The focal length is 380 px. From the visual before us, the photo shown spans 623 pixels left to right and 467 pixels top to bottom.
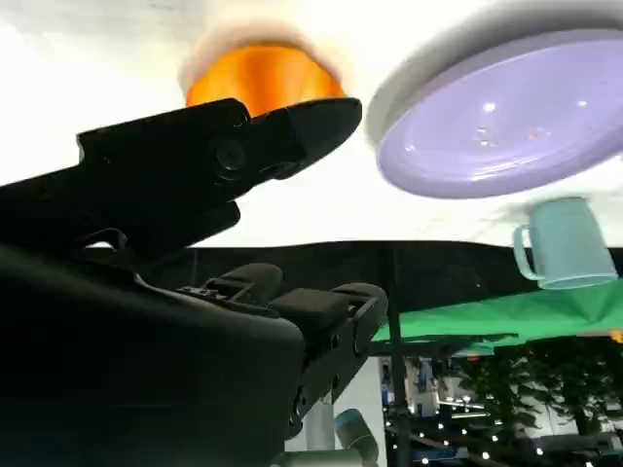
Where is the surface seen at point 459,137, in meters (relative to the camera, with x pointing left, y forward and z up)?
(-0.122, 0.313, 0.082)

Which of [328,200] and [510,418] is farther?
[510,418]

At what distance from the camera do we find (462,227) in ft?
1.738

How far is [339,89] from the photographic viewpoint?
0.837 feet

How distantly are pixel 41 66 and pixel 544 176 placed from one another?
39.5 centimetres

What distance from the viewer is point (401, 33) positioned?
0.716 ft

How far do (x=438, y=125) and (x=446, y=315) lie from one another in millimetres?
679

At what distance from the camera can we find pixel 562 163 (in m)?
0.332

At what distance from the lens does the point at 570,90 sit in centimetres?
26.2

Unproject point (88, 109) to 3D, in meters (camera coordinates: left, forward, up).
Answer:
(0.157, 0.265, 0.089)

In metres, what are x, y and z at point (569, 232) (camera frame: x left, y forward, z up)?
(-0.298, 0.436, 0.005)

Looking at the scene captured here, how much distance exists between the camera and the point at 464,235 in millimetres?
566

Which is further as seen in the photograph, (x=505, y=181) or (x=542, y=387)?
(x=542, y=387)

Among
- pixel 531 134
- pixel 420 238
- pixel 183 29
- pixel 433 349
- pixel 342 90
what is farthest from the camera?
pixel 433 349

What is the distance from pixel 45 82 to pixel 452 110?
10.83 inches

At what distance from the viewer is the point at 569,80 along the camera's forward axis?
0.826ft

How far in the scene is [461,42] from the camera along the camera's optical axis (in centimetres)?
22.5

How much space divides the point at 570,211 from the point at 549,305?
1.933 ft

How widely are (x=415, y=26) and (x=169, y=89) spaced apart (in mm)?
158

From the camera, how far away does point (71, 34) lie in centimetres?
20.6

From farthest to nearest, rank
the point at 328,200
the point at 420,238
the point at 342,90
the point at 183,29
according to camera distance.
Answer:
the point at 420,238, the point at 328,200, the point at 342,90, the point at 183,29

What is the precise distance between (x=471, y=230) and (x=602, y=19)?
0.355 m

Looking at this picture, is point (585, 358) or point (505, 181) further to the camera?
point (585, 358)
